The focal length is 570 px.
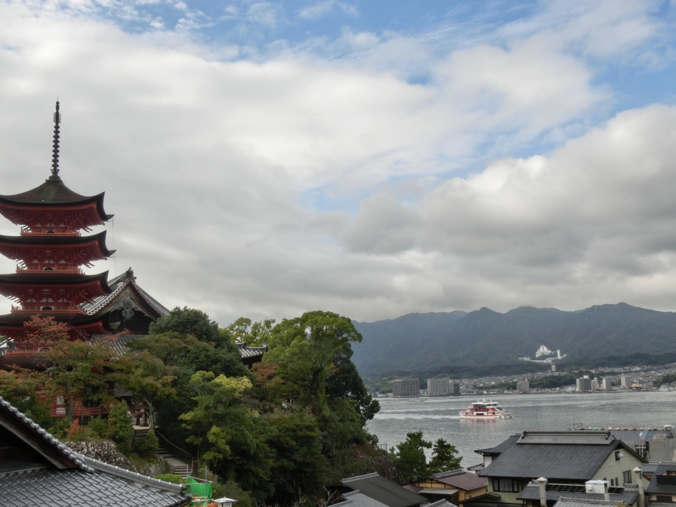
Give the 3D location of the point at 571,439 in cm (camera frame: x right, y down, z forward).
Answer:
(1396, 1114, 3443)

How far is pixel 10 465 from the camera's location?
671cm

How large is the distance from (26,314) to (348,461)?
78.5ft

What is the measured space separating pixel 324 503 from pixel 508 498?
39.3 ft

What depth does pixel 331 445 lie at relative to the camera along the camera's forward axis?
38.0 metres

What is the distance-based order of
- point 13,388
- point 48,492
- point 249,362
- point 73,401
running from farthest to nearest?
1. point 249,362
2. point 73,401
3. point 13,388
4. point 48,492

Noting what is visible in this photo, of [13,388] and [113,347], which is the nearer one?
[13,388]

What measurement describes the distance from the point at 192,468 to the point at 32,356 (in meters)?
8.81

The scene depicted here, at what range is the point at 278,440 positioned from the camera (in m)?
28.1

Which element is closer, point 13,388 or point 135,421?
point 13,388

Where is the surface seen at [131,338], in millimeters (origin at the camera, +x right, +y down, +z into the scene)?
(-10740, 4418, 29488)

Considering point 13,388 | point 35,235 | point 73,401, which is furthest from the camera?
point 35,235

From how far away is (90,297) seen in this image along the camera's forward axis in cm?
2959

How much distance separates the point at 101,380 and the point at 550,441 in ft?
85.3

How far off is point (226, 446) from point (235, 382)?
3.09 meters

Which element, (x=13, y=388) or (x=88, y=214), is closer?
(x=13, y=388)

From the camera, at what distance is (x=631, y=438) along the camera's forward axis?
172 feet

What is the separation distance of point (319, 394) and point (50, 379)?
1919cm

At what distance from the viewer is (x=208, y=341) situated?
30805 mm

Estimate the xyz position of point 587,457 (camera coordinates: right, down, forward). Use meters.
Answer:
(13.64, 11.19, 31.56)

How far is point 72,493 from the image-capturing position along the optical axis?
672cm

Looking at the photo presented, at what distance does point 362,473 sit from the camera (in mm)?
39480

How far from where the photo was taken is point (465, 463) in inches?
2347
